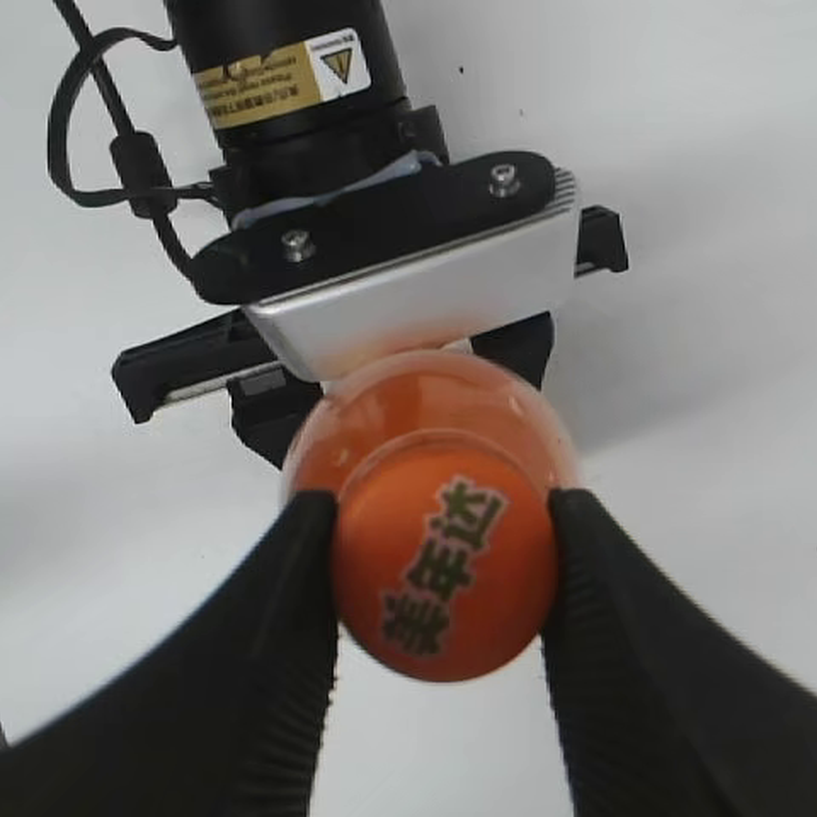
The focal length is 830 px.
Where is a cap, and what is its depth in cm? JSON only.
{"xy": [446, 579], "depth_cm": 10.4}
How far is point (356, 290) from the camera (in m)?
0.16
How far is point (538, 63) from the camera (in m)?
0.35
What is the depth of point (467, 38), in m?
0.35
